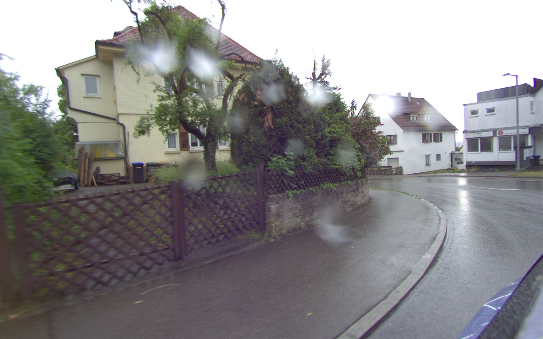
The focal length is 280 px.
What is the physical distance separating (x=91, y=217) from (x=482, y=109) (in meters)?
35.3

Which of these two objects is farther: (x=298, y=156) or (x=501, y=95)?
(x=501, y=95)

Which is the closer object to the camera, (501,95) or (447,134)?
(501,95)

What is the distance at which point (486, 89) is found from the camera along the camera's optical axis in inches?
1165

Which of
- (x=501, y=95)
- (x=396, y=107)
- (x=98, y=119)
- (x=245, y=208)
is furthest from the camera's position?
(x=396, y=107)

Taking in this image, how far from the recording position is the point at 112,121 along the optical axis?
16045mm

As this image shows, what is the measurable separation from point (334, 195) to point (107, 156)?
12.0 metres

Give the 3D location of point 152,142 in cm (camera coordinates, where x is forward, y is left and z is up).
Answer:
(1582, 653, 129)

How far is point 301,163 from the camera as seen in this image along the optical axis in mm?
7531

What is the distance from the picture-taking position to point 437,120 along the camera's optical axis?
42770mm

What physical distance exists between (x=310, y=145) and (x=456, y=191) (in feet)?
41.7

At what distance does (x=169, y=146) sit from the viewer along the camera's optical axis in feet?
54.2

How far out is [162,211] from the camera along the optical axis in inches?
302

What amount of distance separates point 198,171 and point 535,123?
31.8m

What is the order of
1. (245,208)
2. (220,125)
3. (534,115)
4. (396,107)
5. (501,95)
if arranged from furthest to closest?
(396,107) → (501,95) → (534,115) → (220,125) → (245,208)

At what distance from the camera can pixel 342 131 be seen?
8850mm

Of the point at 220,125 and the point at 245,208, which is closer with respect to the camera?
the point at 245,208

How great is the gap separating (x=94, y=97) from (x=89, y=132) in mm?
1903

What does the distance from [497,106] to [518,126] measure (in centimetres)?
268

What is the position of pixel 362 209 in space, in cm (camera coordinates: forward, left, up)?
(1005, -339, -149)

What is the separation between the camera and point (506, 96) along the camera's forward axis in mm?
27280

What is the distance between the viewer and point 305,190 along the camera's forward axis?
23.4 feet

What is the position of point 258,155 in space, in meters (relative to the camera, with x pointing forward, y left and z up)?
(6.81, 0.23, 0.26)
